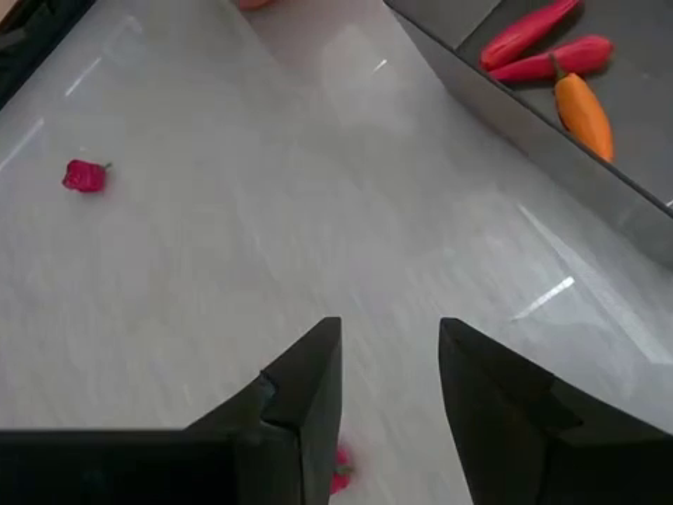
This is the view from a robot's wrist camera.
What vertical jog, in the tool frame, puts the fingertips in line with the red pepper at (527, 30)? 8.2 centimetres up
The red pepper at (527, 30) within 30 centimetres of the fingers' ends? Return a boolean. true
